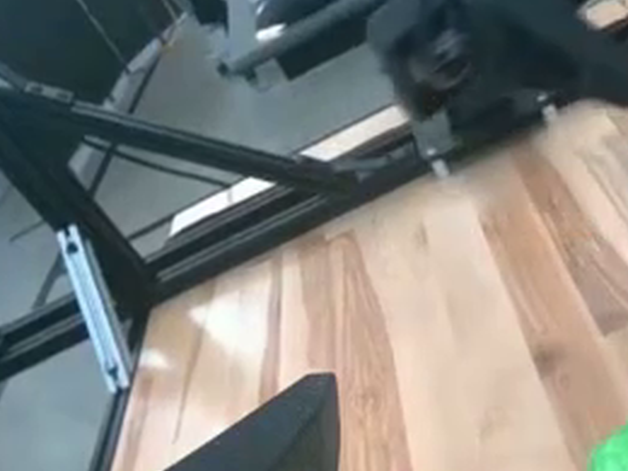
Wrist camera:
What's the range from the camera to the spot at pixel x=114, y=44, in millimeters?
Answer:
4512 millimeters.
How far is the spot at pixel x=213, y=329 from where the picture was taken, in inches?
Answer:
26.6 inches.
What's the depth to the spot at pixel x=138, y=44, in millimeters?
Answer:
4710 millimeters.
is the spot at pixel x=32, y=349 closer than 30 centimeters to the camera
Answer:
No.
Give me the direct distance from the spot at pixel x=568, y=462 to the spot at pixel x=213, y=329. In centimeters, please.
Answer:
36.3 centimeters.
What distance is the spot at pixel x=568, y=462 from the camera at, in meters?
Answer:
0.382 meters.
